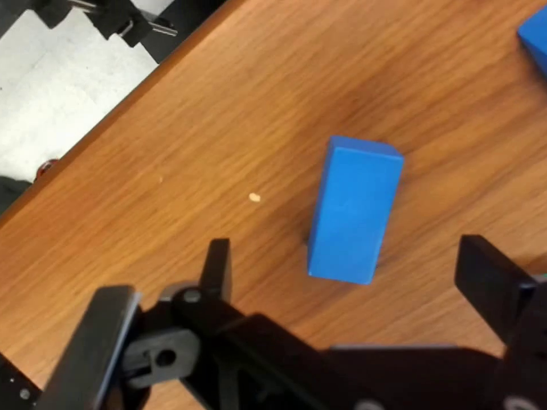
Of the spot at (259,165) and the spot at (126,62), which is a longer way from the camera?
the spot at (126,62)
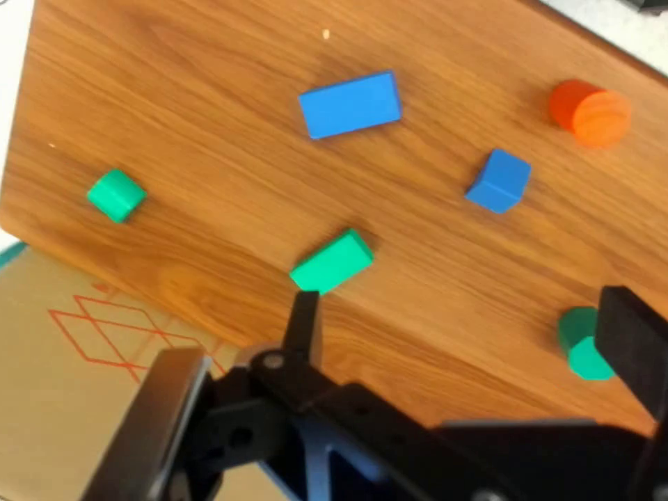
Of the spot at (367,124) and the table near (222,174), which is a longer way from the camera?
the table near (222,174)
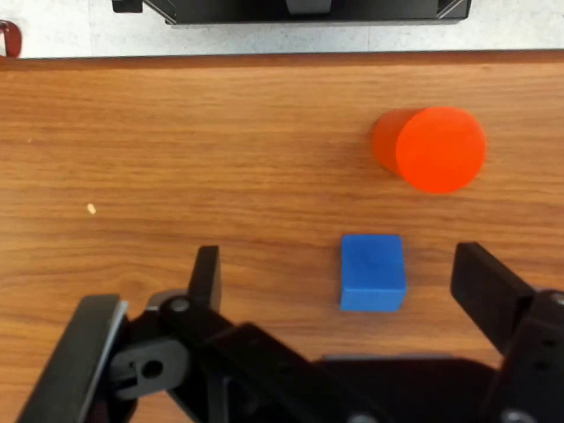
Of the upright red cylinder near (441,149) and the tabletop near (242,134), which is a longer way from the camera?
the tabletop
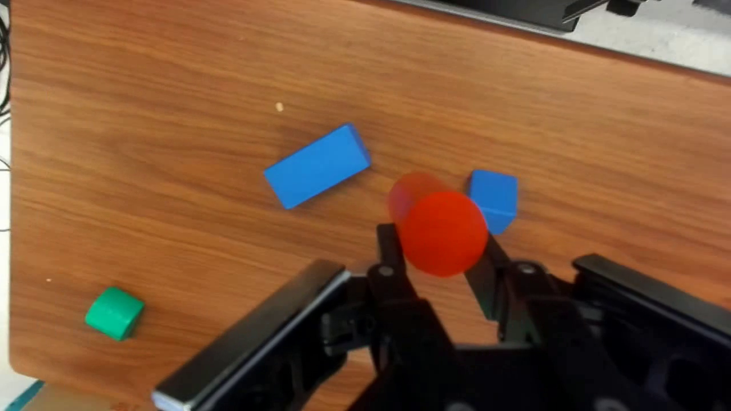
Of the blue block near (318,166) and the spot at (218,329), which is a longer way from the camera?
the spot at (218,329)
